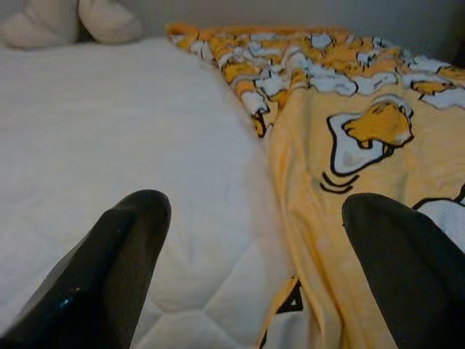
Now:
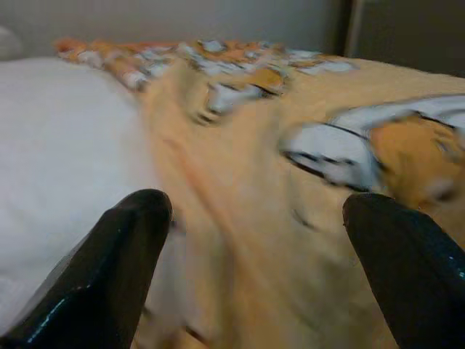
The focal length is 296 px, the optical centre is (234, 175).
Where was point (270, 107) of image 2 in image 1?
[397, 171]
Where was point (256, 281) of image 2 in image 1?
out of view
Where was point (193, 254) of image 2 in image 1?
out of view
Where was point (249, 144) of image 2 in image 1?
hidden
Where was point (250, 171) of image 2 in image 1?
hidden
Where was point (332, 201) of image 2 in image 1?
out of view
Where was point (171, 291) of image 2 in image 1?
out of view
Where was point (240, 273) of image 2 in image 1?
out of view
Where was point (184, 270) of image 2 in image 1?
out of view
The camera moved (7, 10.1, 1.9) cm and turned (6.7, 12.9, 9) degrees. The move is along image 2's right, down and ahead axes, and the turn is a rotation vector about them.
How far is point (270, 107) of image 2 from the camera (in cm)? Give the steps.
Match in image 1: (397, 171)
Lens distortion: small
Corrected for the turn = (397, 171) rotated by (-6.7, -12.9, -9) degrees = (319, 186)
Parallax in y = 186 - 107 = 79 px
Pixels from centre = 186 - 175 = 11 px
Depth = (focal length × move down - pixels from centre × move ahead) / parallax = (296 × 10.1 - 11 × 1.9) / 79 = (2989.6 - 20.9) / 79 = 2968.7 / 79 = 37.6 cm
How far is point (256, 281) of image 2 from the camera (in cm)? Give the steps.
Match in image 1: out of view, so can't triangulate
Depth by eye ≈ 23.1 cm
